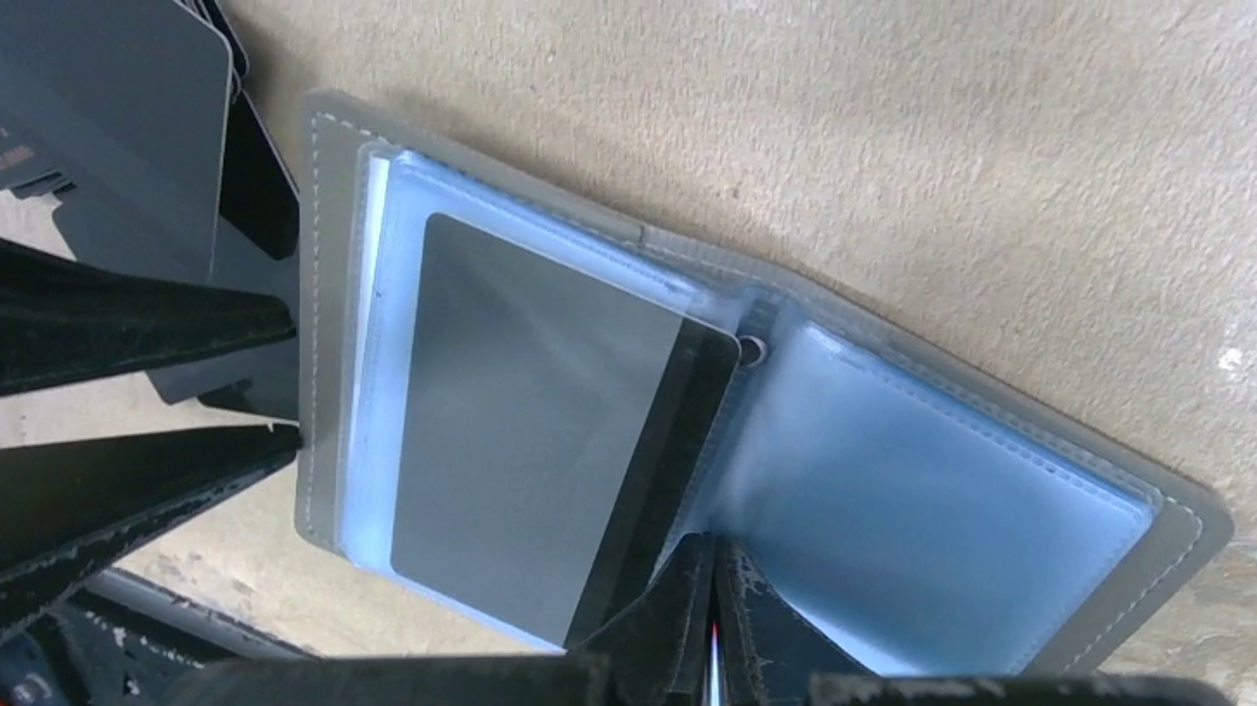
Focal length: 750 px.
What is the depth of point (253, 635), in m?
0.253
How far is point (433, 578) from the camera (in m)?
0.159
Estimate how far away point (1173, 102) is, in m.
0.094
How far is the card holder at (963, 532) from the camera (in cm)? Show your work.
Real size: about 15.5 cm
Edges: (302, 315), (1123, 638)
Apparent size = sqrt((1123 - 302)^2 + (638 - 315)^2) = 882 px
Distance from the camera = focal length * real size / apparent size = 750 * 15.5 / 882 = 13.2 cm
